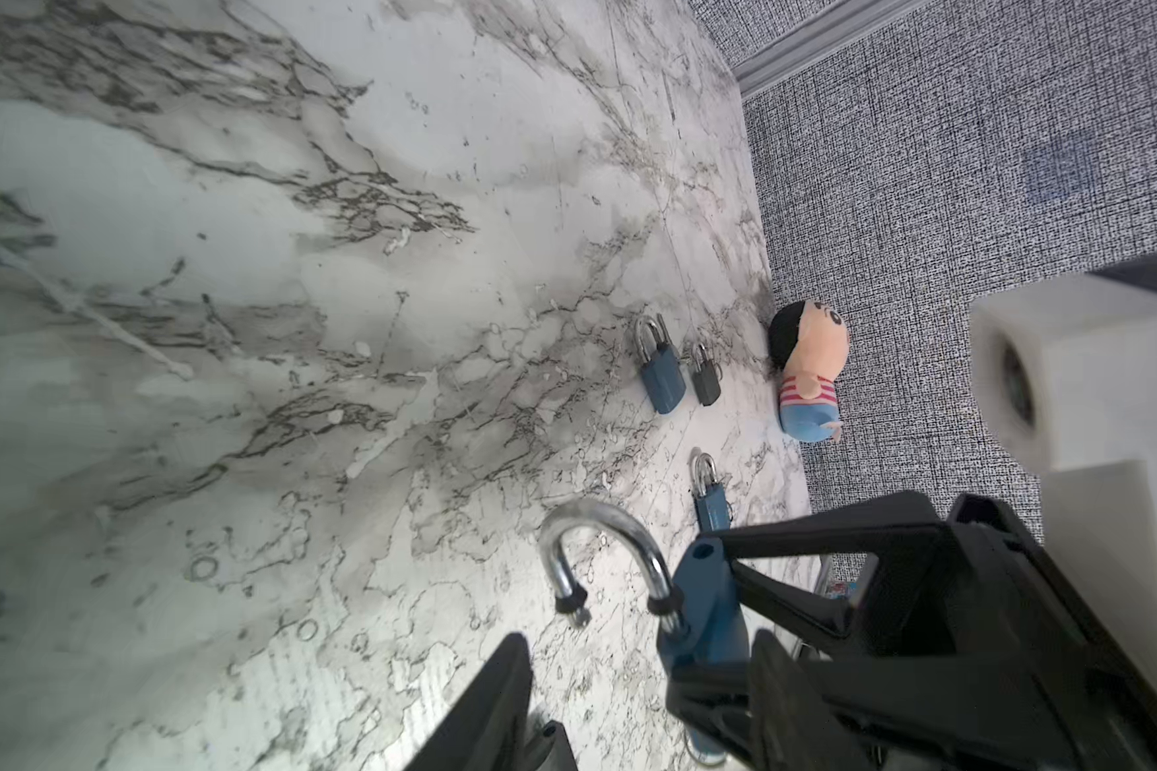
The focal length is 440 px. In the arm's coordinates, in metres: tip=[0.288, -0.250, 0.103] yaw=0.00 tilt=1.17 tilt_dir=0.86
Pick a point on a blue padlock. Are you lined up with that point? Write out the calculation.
Blue padlock: at (660, 367)
Where the gripper would land if lowered vertically: (382, 625)
Gap right in the image: about 0.158 m
Gap up in the image: about 0.134 m
Image right, in the arm's axes = (cos(yaw), sin(yaw)) = (cos(0.00), sin(0.00)) = (1.000, 0.000)
Image up, in the arm's axes = (-sin(yaw), cos(yaw)) = (0.000, 1.000)
Move = gap right * image right + gap up * image up = 0.158 * (1.000, 0.000) + 0.134 * (0.000, 1.000) = (0.158, 0.134) m
New position = tip + move = (0.288, -0.250) + (0.158, 0.134) = (0.446, -0.116) m
Length of the move = sqrt(0.158^2 + 0.134^2) = 0.207 m
Lined up (within 0.02 m)? 0.207 >= 0.02, so no
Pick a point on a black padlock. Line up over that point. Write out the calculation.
Black padlock: at (704, 367)
Where the gripper would land if lowered vertically: (382, 625)
Gap right in the image: about 0.242 m
Gap up in the image: about 0.162 m
Image right, in the arm's axes = (cos(yaw), sin(yaw)) = (cos(0.00), sin(0.00)) = (1.000, 0.000)
Image up, in the arm's axes = (-sin(yaw), cos(yaw)) = (0.000, 1.000)
Move = gap right * image right + gap up * image up = 0.242 * (1.000, 0.000) + 0.162 * (0.000, 1.000) = (0.242, 0.162) m
New position = tip + move = (0.288, -0.250) + (0.242, 0.162) = (0.530, -0.088) m
Length of the move = sqrt(0.242^2 + 0.162^2) = 0.291 m
Lined up already (within 0.02 m)? 0.291 >= 0.02, so no
